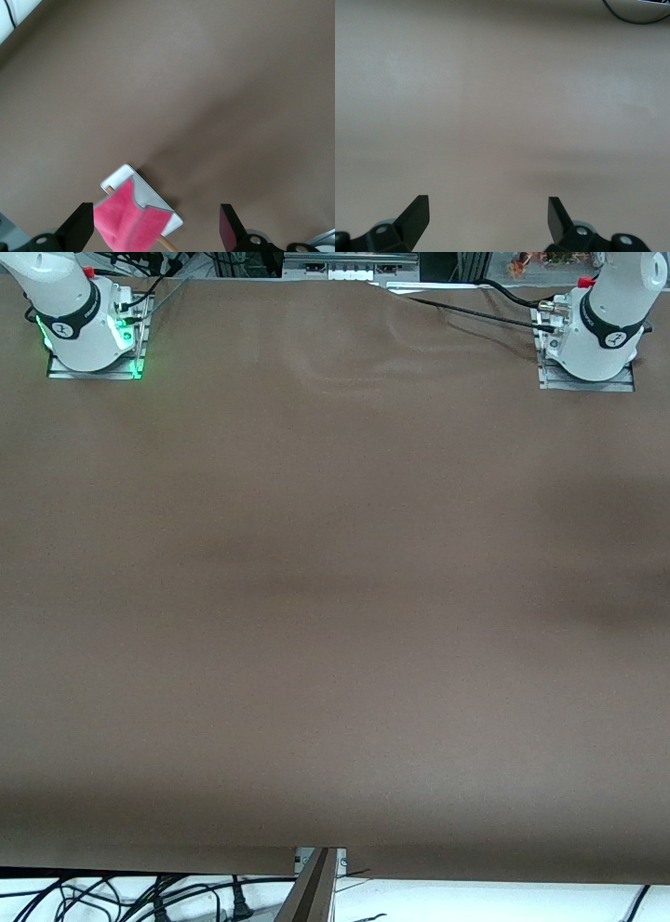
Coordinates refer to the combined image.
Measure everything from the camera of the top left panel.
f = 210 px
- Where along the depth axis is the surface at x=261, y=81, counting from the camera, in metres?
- Roughly 0.492m from the viewpoint.
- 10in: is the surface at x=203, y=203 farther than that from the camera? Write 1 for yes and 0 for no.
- 1
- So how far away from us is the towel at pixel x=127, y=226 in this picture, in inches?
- 18.2in or so.
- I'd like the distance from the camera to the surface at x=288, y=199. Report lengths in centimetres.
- Roughly 56.8cm.
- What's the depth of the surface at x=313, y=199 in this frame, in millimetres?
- Its depth is about 562mm.
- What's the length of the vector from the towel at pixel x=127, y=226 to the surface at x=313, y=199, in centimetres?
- The distance is about 48.7cm.
